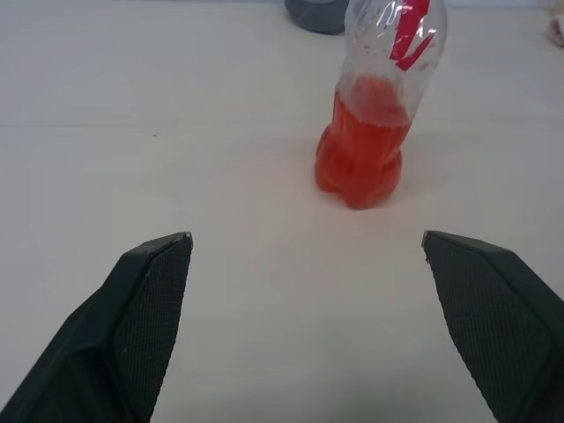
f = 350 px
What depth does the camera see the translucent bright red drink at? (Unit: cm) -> Somewhere near 22.5 cm.
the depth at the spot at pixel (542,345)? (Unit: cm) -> 5.9 cm or so.
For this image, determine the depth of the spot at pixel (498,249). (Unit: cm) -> Around 8.0 cm.
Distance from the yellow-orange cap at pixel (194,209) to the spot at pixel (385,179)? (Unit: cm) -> I can't spot any yellow-orange cap.
